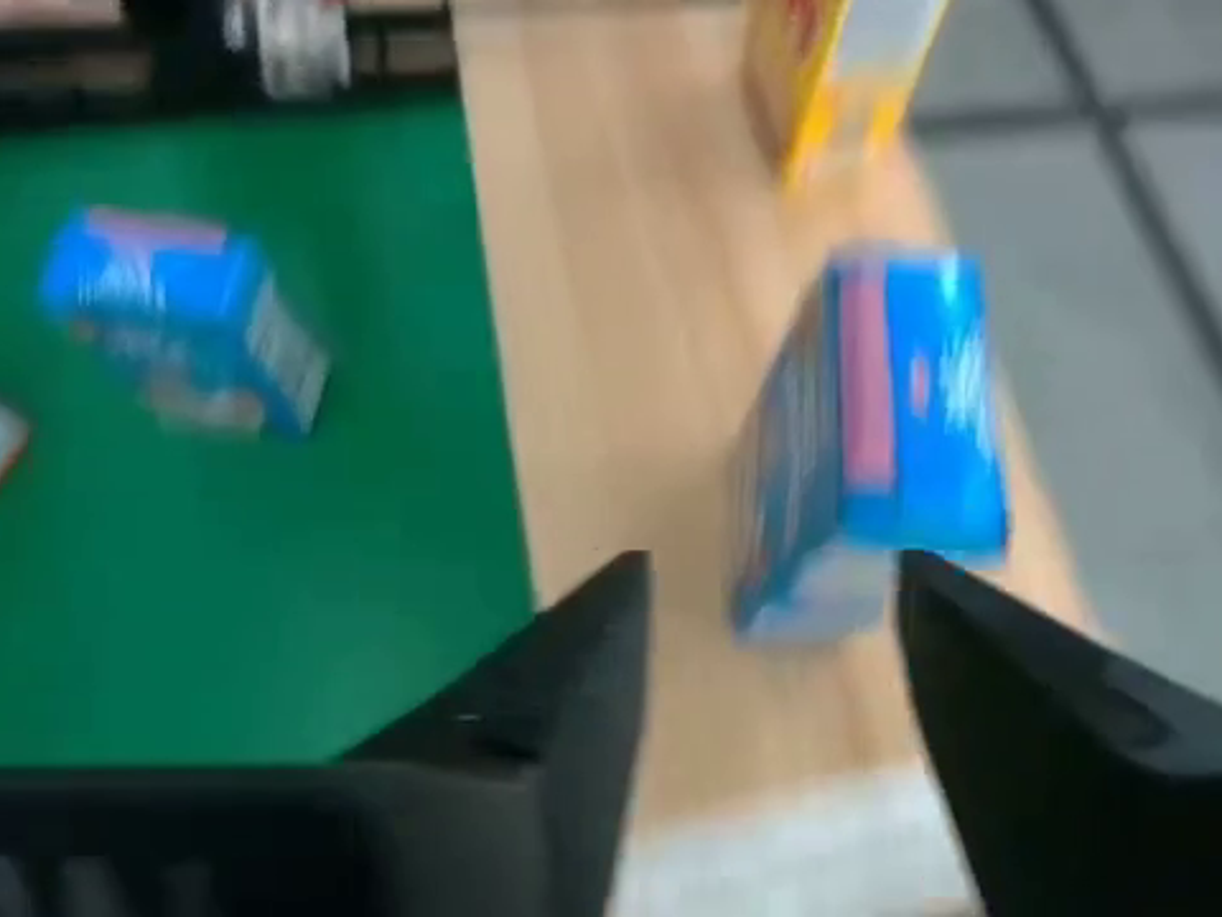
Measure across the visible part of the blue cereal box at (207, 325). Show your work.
Actual span ≈ 12.8 cm
Edge pixels: (44, 279), (326, 360)
Apparent span = √((326 − 44)² + (360 − 279)²) = 293 px
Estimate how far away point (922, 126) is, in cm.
168.1
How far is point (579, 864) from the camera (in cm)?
7.1
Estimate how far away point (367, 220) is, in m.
0.490
